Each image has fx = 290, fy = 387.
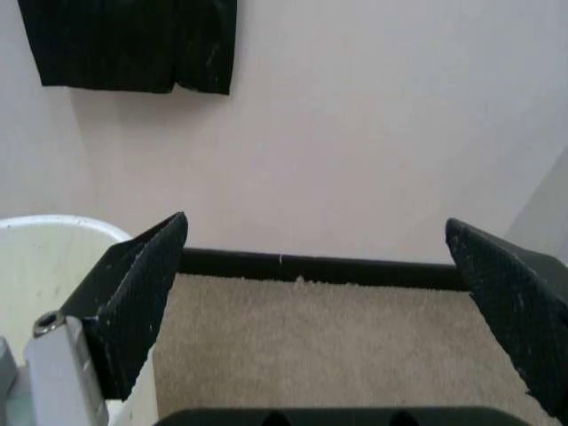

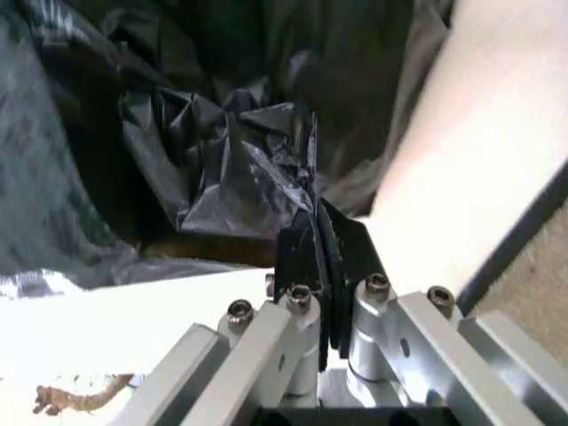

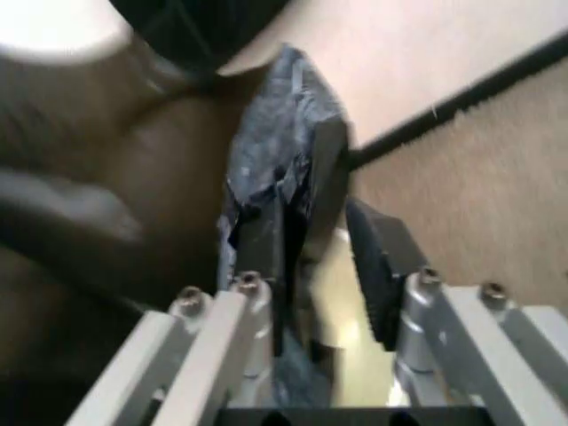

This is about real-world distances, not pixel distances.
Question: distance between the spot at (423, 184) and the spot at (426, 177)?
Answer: 1.4 centimetres

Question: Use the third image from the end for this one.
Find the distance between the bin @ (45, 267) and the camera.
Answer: 29.6 centimetres

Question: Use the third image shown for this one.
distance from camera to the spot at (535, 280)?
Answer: 48.2 centimetres

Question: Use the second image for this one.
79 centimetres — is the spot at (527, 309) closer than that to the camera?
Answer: yes

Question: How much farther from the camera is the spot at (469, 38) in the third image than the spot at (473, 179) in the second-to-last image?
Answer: 14.4 centimetres

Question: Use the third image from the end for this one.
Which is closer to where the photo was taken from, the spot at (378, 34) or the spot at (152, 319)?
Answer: the spot at (152, 319)

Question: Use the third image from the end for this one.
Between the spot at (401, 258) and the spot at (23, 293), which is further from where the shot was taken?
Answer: the spot at (401, 258)

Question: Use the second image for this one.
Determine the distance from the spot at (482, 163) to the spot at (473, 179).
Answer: 2.2 centimetres

